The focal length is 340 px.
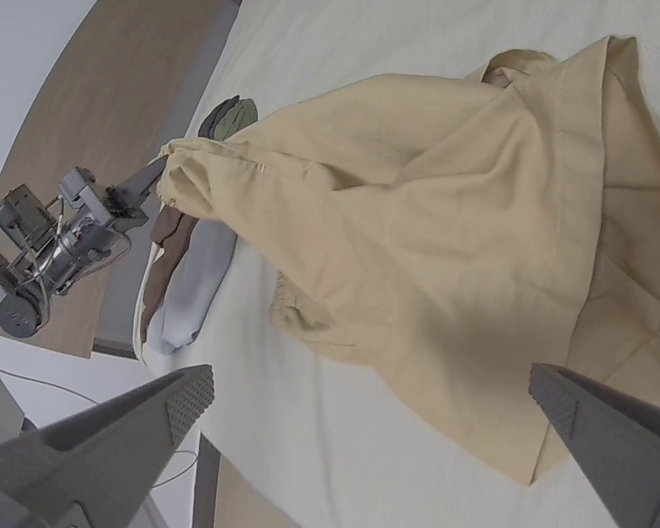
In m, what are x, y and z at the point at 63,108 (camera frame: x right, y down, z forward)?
(-0.818, -0.420, 0.810)

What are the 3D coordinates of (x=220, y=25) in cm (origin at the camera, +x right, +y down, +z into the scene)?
(-46.3, -90.9, 110.8)

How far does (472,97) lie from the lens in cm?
15.6

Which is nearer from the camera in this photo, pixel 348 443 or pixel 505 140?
pixel 505 140

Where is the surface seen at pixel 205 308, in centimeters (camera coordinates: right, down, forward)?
(-19.8, 7.4, 53.7)

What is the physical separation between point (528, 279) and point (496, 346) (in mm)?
35

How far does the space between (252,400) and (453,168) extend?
34.8cm

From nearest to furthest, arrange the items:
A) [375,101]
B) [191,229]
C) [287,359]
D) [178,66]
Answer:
[375,101] → [287,359] → [191,229] → [178,66]

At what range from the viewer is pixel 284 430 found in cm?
34.0

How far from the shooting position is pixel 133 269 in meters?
0.965

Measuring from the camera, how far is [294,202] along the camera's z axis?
0.285 meters

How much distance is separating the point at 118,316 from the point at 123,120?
0.594 metres

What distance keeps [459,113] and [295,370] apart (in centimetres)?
28.1

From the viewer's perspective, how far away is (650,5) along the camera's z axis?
12.0 centimetres

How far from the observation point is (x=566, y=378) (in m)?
0.076

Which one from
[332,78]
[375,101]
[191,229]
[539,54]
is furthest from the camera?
[191,229]

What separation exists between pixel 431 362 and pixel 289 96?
1.545 ft

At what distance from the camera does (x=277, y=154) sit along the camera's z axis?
29.7 cm

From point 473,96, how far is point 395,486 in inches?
10.51

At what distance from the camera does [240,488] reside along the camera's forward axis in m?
1.143

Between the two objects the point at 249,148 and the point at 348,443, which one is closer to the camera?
the point at 348,443

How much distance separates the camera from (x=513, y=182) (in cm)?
14.1
